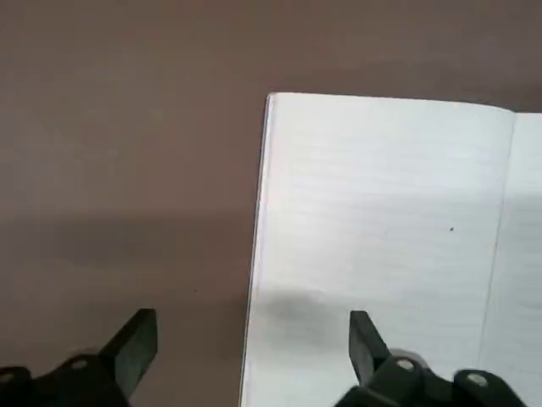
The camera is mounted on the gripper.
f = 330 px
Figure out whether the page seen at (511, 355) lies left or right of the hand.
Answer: right
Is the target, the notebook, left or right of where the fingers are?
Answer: right
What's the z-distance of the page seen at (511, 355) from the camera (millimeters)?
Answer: 204 millimeters
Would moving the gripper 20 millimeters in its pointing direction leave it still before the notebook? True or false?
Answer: true
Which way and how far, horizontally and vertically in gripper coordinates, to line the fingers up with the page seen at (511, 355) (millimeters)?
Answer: right 157 millimeters and down 48 millimeters
